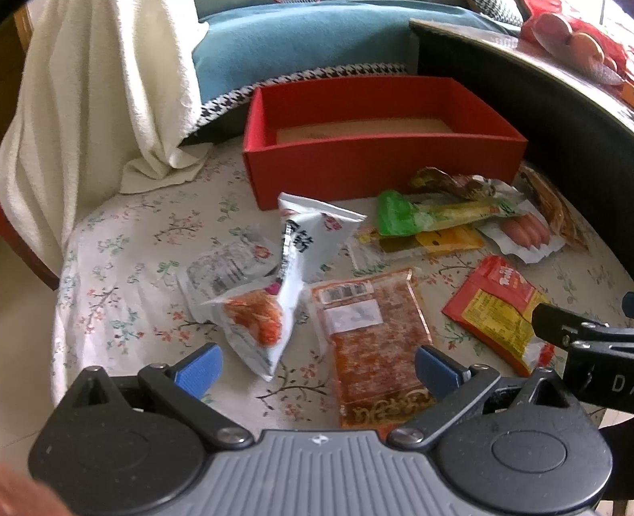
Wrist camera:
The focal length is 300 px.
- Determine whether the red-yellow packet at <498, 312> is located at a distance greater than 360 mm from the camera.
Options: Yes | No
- No
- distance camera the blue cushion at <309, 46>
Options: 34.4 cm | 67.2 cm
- 34.4 cm
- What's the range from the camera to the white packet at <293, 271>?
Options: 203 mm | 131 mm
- 203 mm
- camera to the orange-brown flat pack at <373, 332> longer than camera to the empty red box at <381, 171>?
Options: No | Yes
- No
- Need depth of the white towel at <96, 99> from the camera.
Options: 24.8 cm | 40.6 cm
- 24.8 cm
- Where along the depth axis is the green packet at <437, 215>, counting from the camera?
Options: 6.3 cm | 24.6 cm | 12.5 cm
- 24.6 cm
